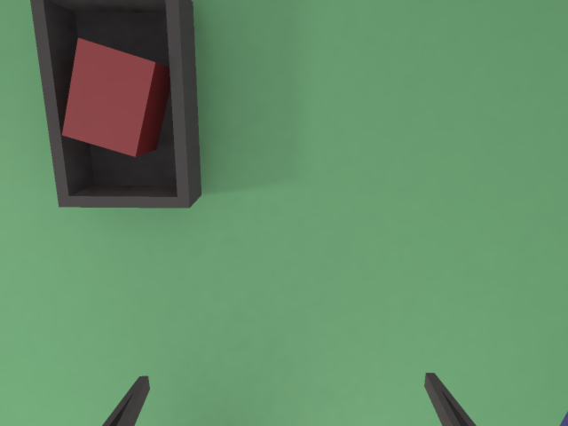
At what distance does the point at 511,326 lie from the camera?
295 millimetres

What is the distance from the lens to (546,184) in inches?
10.57

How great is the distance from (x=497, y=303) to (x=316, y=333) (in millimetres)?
131

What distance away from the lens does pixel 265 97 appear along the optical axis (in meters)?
0.254

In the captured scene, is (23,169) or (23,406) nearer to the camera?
(23,169)

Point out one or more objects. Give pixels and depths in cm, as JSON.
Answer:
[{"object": "tray", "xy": [144, 38], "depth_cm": 24.2}, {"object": "block", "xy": [116, 99], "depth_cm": 21.4}]

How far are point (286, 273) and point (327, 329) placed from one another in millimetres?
53

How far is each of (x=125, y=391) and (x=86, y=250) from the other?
0.115 meters

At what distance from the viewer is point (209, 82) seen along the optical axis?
25.2 centimetres

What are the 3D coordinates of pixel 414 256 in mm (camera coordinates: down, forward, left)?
(30, 281, -91)

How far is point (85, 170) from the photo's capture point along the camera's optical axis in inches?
9.96

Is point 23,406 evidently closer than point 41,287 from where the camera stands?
No

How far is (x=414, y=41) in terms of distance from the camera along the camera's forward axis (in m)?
0.246

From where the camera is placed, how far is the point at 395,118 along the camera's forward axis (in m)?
0.258

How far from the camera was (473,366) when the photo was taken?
0.997 feet

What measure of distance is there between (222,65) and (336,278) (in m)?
0.160

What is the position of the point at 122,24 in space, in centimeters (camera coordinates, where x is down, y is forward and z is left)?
(-11.2, 24.0, 9.5)
